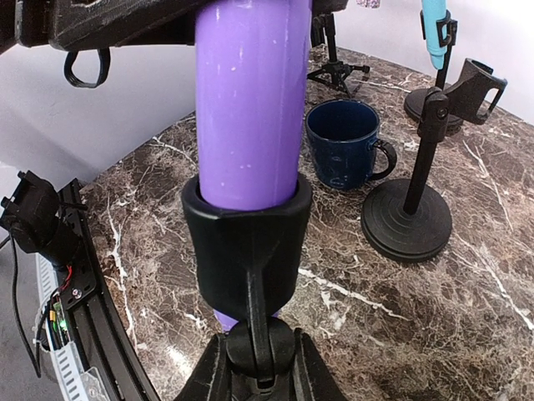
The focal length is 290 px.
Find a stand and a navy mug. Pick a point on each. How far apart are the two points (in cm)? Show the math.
Stand: pixel (323, 24), depth ~ 39.9 cm
Navy mug: pixel (342, 127), depth ~ 36.3 cm
Offset across the image ~ 19.0 cm
Depth offset = 39.9 - 36.3 = 3.6 cm
Total distance = sqrt(offset across the image**2 + depth offset**2) = sqrt(19.0**2 + 3.6**2) = 19.3 cm
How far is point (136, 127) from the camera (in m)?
0.55
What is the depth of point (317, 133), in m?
0.35
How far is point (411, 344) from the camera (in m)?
0.22
